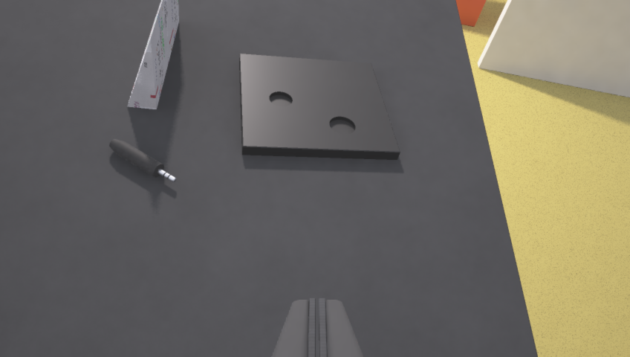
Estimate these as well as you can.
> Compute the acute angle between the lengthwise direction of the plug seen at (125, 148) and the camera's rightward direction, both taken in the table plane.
30°
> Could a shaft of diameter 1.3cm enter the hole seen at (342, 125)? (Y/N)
Y
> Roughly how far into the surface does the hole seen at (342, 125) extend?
0.3cm
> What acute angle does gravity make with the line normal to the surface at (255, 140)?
0°
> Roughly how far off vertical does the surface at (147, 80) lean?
0°
